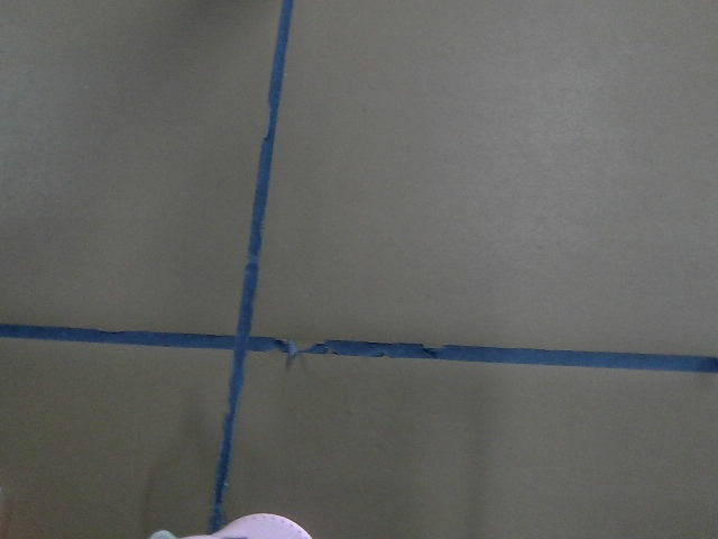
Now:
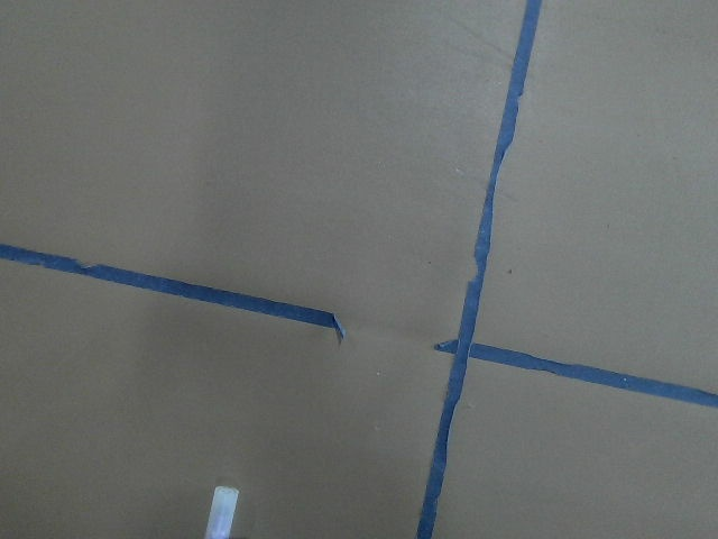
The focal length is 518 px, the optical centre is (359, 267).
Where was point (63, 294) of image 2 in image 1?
[416, 382]
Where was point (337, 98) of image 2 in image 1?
[642, 149]
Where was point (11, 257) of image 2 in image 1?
[356, 352]
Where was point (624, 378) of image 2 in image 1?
out of view
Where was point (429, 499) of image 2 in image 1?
out of view
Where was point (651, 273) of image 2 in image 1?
out of view
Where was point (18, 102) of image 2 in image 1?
[335, 207]
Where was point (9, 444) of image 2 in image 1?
out of view
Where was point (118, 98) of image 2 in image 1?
[429, 187]
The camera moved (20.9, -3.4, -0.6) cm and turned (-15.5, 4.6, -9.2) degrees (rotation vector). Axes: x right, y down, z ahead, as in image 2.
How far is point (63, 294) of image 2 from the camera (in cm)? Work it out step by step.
Same point in image 1: (416, 382)
Lens distortion: small
Corrected for the turn = (416, 382) rotated by (15.5, -4.6, 9.2) degrees = (366, 244)
Shift in x = 366 − 63 = 303 px
Pixels from centre = 366 − 359 = 7 px
Depth = (focal length × move right − pixels from centre × move ahead) / shift = (518 × 20.9 − 7 × (-0.6)) / 303 = (10826.2 − (-4.2)) / 303 = 10830.4 / 303 = 35.7 cm
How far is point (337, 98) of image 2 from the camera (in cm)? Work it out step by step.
Same point in image 1: (642, 149)
Lens distortion: small
Corrected for the turn = (642, 149) rotated by (15.5, -4.6, 9.2) degrees = (640, 46)
Shift in x = 640 − 337 = 303 px
Pixels from centre = 640 − 359 = 281 px
Depth = (focal length × move right − pixels from centre × move ahead) / shift = (518 × 20.9 − 281 × (-0.6)) / 303 = (10826.2 − (-168.6)) / 303 = 10994.8 / 303 = 36.3 cm
